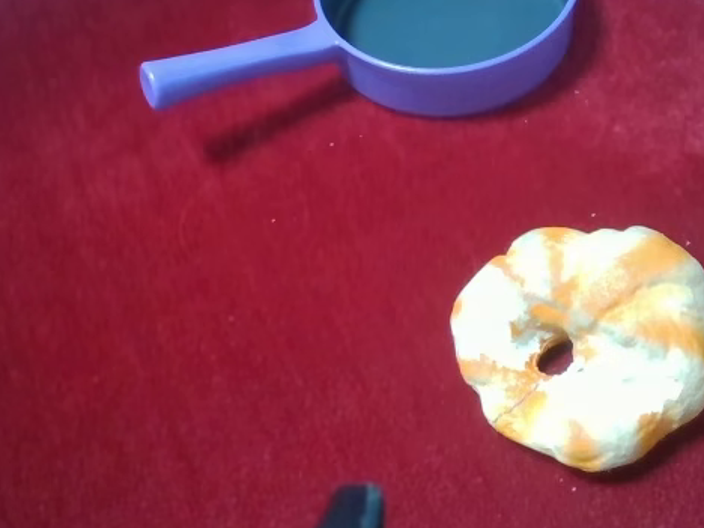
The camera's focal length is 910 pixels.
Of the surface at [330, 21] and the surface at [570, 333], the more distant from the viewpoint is the surface at [330, 21].
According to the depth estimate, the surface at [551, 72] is 19.1 inches from the camera.
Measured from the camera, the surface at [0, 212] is 19.0 inches away.
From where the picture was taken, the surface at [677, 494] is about 14.0 inches away.
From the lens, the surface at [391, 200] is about 17.9 inches away.
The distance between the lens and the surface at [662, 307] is 14.0 inches.
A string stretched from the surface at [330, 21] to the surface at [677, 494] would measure 11.6 inches.
